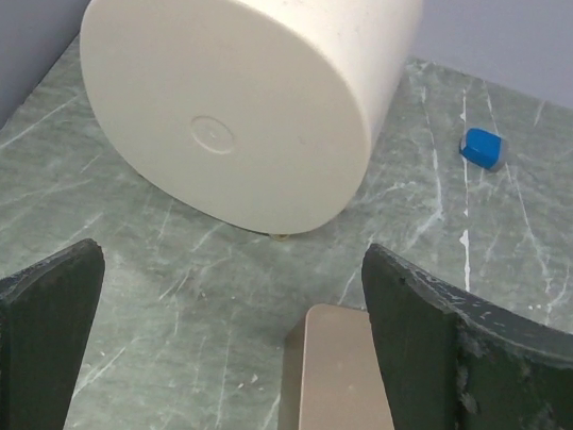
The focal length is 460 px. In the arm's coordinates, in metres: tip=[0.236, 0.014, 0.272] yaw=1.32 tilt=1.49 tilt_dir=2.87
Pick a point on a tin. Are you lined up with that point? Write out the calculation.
Tin: pixel (336, 377)
Where the gripper would land if lowered straight down: (173, 400)
Error right in the picture ≈ 0.111 m
Error up in the picture ≈ 0.009 m
Picture right, in the arm's axes = (cos(yaw), sin(yaw)) = (cos(1.32), sin(1.32)) = (0.248, 0.969)
Picture up, in the arm's axes = (-sin(yaw), cos(yaw)) = (-0.969, 0.248)
Move = error right × picture right + error up × picture up = 0.111 × (0.248, 0.969) + 0.009 × (-0.969, 0.248) = (0.019, 0.110) m
New position = tip + move = (0.236, 0.014) + (0.019, 0.110) = (0.255, 0.124) m
Length of the move = √(0.019² + 0.110²) = 0.112 m
Lined up (within 0.02 m)? 0.112 ≥ 0.02, so no
